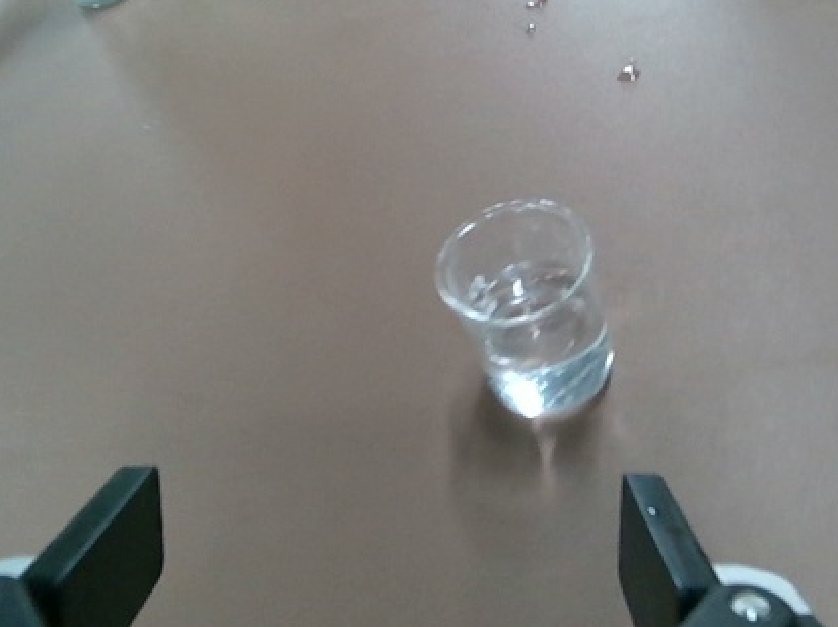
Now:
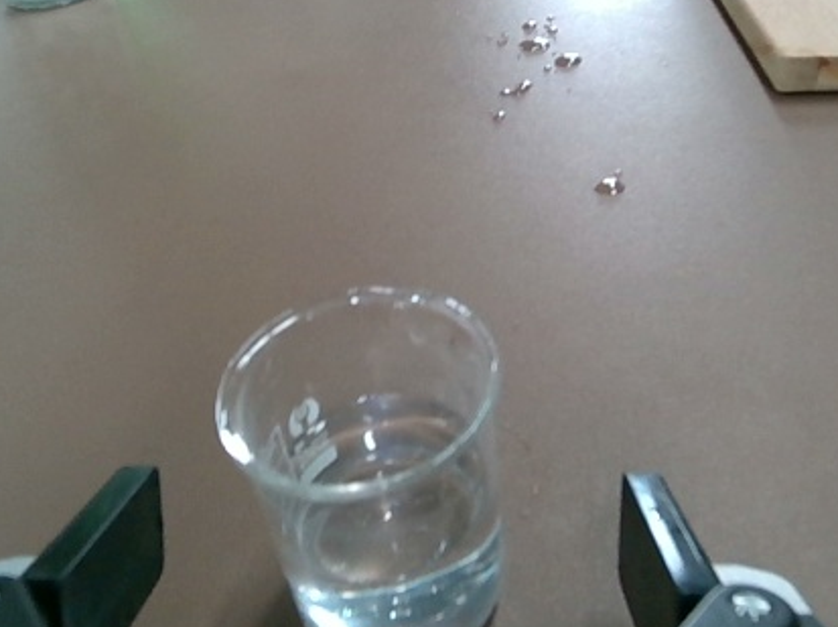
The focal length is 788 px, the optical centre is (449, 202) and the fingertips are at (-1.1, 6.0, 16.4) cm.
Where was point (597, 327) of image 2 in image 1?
[640, 186]
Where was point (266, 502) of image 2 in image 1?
[471, 330]
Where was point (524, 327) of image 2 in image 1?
[589, 196]
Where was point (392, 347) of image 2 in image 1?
[520, 235]
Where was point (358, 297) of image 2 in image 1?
[491, 213]
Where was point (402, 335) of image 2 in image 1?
[524, 227]
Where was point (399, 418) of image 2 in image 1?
[529, 276]
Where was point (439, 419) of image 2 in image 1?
[553, 271]
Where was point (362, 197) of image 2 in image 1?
[445, 123]
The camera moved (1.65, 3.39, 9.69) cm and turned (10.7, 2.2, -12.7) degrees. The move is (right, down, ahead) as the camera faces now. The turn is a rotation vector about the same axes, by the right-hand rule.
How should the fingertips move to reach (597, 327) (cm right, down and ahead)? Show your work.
Same point in image 1: (640, 186)
Lens distortion: small
Corrected for the turn = (640, 186) rotated by (-10.7, -2.2, 12.7) degrees = (594, 373)
Parallax in y = 373 − 327 = 46 px
Pixels from centre = 373 − 202 = 171 px
Depth = (focal length × move down − pixels from centre × move ahead) / parallax = (788 × 3.39 − 171 × 9.69) / 46 = (2671.32 − 1656.99) / 46 = 1014.33 / 46 = 22.1 cm
Right of the camera = (x − centre x) × depth / focal length = (597 − 449) × 22.1 / 788 = 4.2 cm
Down from the camera = (y − centre y) × depth / focal length = (327 − 202) × 22.1 / 788 = 3.5 cm
Offset = (right, down, depth) − fingertips = (4.2, 3.5, 22.1) − (-1.1, 6.0, 16.4) = (5.3, -2.5, 5.7) cm
Between the fingers? no
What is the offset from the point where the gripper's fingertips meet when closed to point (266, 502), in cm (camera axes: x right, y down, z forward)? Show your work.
Same point in image 1: (471, 330)
Lens distortion: small
Corrected for the turn = (471, 330) rotated by (-10.7, -2.2, 12.7) degrees = (394, 485)
Parallax in x = 394 − 266 = 128 px
Pixels from centre = 394 − 449 = -55 px
Depth = (focal length × move right − pixels from centre × move ahead) / parallax = (788 × 1.65 − (-55) × 9.69) / 128 = (1300.2 − (-532.95)) / 128 = 1833.15 / 128 = 14.3 cm
Right of the camera = (x − centre x) × depth / focal length = (266 − 449) × 14.3 / 788 = -3.3 cm
Down from the camera = (y − centre y) × depth / focal length = (502 − 202) × 14.3 / 788 = 5.4 cm
Offset = (right, down, depth) − fingertips = (-3.3, 5.4, 14.3) − (-1.1, 6.0, 16.4) = (-2.2, -0.6, -2.1) cm
Between the fingers? maybe
